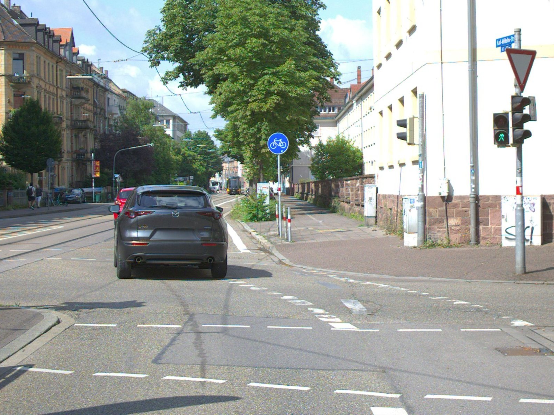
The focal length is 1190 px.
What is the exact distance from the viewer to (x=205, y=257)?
18347 mm

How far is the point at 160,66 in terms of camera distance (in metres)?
62.7

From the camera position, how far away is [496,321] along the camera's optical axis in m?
13.6

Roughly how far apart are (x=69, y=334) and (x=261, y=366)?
2750 mm

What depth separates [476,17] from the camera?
2465cm

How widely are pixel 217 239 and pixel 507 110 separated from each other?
869cm

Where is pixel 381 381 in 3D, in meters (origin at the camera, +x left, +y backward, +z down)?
(-0.86, -9.73, 1.42)

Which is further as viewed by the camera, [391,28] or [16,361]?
[391,28]

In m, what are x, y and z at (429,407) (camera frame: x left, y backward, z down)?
(-1.09, -8.49, 1.43)

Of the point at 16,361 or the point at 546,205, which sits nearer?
the point at 16,361

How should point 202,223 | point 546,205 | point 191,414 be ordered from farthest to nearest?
1. point 546,205
2. point 202,223
3. point 191,414

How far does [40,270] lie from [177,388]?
40.1 ft

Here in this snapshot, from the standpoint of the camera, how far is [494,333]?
12695 millimetres

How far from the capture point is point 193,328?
12.8 metres

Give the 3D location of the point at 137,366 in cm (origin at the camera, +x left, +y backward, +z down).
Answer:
(119, -1015, 135)

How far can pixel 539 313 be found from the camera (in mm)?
14194

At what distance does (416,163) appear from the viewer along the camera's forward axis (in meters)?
29.0

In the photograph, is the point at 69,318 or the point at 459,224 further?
the point at 459,224

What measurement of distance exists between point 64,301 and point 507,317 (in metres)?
5.58

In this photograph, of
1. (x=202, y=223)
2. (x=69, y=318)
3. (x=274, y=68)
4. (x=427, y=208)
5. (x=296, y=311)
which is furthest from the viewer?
(x=274, y=68)

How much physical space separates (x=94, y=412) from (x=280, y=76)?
4530 centimetres

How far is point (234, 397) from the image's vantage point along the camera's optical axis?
8.80m

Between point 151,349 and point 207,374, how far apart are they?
1.58m
